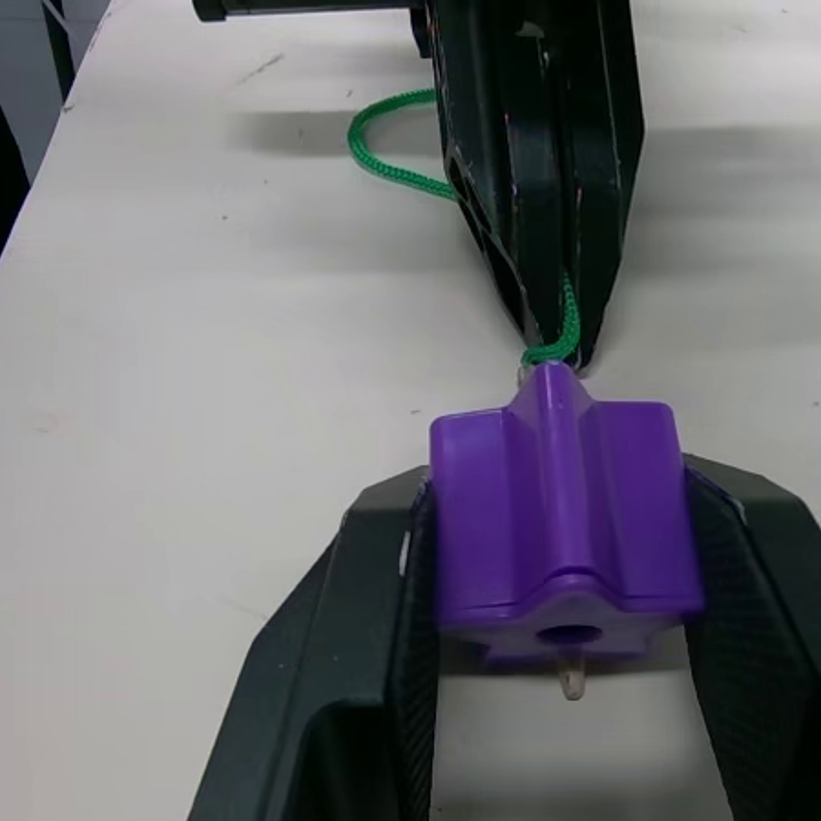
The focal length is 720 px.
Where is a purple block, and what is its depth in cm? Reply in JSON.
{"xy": [566, 511], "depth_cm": 7.5}
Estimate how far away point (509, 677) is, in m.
0.092
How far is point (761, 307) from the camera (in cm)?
12.9
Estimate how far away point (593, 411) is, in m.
0.088
